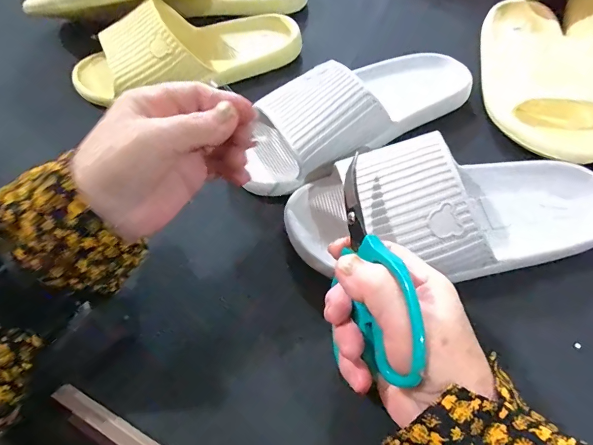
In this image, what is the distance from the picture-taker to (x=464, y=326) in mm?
198

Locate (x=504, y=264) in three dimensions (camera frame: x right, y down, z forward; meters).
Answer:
(0.158, 0.032, 0.282)

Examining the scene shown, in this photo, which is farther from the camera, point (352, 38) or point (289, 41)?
point (352, 38)

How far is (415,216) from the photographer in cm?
26.1

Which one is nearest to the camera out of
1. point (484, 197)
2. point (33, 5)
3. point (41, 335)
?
point (41, 335)

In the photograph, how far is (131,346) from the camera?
26.6cm

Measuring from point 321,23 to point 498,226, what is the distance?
1.183 feet

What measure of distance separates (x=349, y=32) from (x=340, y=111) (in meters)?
0.271

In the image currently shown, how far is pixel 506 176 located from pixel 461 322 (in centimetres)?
17.9

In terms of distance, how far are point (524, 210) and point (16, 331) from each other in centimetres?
37.4

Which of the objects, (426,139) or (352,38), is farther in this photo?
(352,38)

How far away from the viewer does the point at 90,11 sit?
0.408 meters

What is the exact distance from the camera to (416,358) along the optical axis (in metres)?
0.184

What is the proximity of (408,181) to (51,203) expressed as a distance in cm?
22.3

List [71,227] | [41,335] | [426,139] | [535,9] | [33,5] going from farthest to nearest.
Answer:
[535,9] → [33,5] → [426,139] → [41,335] → [71,227]

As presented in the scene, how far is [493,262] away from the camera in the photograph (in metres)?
0.271

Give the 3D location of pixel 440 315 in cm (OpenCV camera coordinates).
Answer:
(7.6, 4.9, 19.5)

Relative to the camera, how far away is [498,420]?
176mm

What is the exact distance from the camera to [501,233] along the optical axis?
29.7 centimetres

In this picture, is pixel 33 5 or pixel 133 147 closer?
pixel 133 147

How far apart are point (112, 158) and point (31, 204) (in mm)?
48

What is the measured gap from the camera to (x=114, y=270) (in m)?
0.221

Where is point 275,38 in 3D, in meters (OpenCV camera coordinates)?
(-0.024, -0.215, 0.432)
